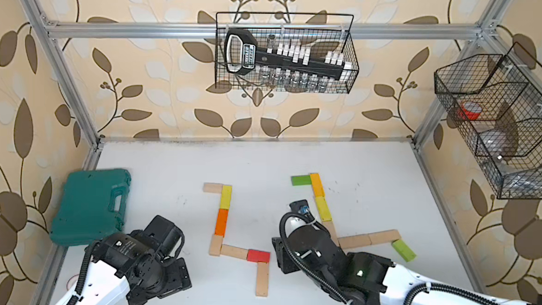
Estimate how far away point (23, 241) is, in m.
0.882
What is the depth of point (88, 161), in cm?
123.3
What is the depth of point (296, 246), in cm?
57.5
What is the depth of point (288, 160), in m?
1.195
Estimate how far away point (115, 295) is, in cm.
49.5
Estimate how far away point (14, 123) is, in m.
0.841
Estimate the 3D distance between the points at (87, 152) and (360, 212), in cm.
97.2
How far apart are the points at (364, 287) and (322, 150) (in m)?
0.734
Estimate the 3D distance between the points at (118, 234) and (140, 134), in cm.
75.9
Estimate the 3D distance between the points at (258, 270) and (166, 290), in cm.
32.0
